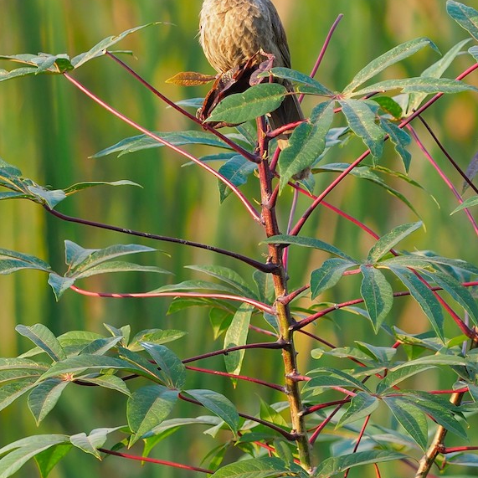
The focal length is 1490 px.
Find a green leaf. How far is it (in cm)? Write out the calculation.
Position in the image: (161, 142)
Edge pixels: (90, 155), (219, 137)
Apparent size = √((219 - 90)² + (155 - 137)²) = 130 px
True size ≈ 9.1 cm
Distance = focal length · true size / apparent size = 1490 · 9.1 / 130 = 104.3 cm
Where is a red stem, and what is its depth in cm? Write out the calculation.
Position in the image: (167, 144)
Edge pixels: (64, 76), (259, 217)
Apparent size = √((259 - 64)² + (217 - 76)²) = 241 px
True size ≈ 16.3 cm
Distance = focal length · true size / apparent size = 1490 · 16.3 / 241 = 100.8 cm
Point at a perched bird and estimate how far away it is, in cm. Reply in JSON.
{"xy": [244, 22], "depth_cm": 136.7}
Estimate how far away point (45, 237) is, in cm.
175.2
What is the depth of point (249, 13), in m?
1.369
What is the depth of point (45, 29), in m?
1.766
